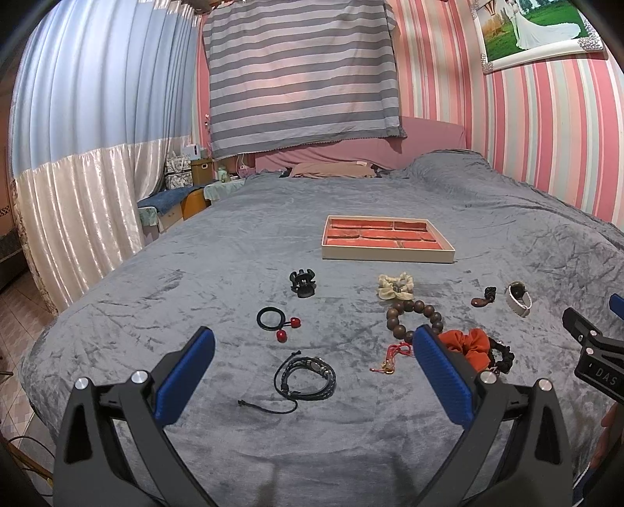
1. Need to know the nearer one: the striped cloth at [300, 70] or pixel [179, 148]. (Use null if it's out of view.)
The striped cloth at [300, 70].
2. What's the z-distance of pixel [110, 265] from the camera?
1.14 m.
3. Locate the grey plush blanket and estimate the distance from the camera (meters). (Use null if it's out of view.)
[234, 242], 0.68 m
